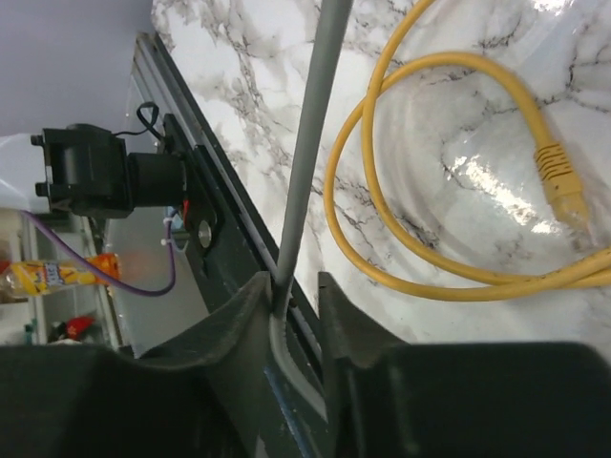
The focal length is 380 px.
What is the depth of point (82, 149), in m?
0.35
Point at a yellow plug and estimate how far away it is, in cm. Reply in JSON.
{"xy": [563, 188], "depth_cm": 13.9}
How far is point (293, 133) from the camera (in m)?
0.29
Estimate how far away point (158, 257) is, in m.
0.57
